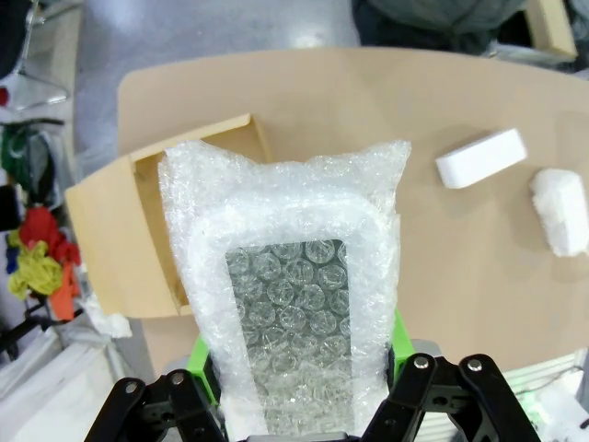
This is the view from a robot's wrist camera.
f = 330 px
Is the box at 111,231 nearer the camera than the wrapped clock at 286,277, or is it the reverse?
wrapped clock
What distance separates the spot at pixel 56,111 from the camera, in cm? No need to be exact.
135
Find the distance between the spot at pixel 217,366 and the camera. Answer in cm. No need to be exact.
12
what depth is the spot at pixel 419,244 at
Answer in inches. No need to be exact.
20
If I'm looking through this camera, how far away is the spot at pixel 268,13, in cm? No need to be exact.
129
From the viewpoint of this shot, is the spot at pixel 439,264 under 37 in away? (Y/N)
Y
